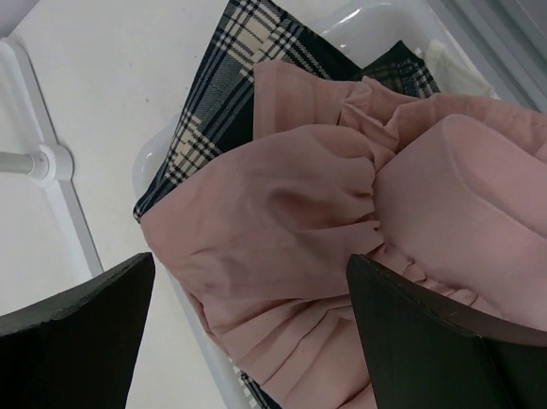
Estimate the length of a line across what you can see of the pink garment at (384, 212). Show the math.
Actual span ≈ 20.9 cm
Edge pixels: (238, 365), (493, 100)
Span in the image = √((493 - 238)² + (365 - 100)²) = 368 px
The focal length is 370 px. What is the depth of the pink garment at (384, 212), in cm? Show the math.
Depth = focal length · actual span / span in the image = 370 · 20.9 / 368 = 21.0 cm
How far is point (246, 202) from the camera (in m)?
0.212
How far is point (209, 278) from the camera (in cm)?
23.3
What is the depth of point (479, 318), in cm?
8.8
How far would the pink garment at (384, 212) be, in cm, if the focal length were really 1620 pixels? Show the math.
Depth = focal length · actual span / span in the image = 1620 · 20.9 / 368 = 92.0 cm
